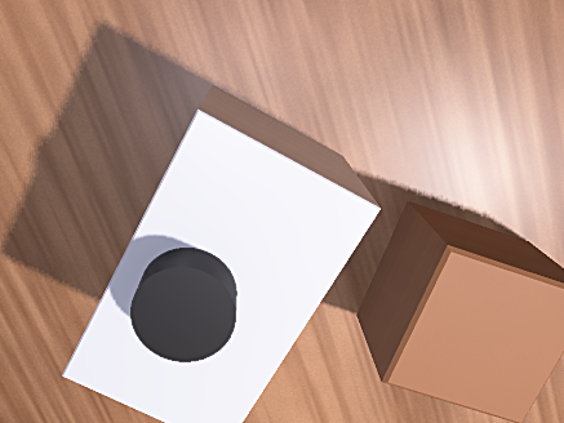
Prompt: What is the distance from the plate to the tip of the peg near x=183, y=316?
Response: 1.4 cm

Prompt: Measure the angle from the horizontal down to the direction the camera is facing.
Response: 73°

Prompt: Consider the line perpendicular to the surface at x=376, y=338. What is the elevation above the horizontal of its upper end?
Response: 0°

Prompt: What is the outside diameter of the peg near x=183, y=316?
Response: 2.7 cm

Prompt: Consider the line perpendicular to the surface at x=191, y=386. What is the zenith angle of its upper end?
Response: 0°

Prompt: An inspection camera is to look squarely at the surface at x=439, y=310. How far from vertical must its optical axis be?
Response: 0°

